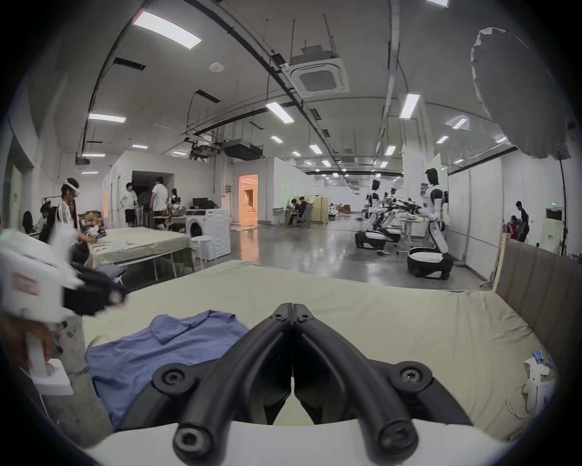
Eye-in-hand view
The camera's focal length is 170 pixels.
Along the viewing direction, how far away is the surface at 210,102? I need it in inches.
The surface at 210,102 sits about 197.9 inches away.
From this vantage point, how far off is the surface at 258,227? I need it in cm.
685.0 centimetres, roughly.
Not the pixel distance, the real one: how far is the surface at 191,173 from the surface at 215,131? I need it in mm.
My estimate is 2172 millimetres.
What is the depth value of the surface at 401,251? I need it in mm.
3289 millimetres or so.
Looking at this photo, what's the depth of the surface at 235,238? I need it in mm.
Roughly 4673 millimetres from the viewpoint.
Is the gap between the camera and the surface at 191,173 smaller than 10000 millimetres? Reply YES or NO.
YES
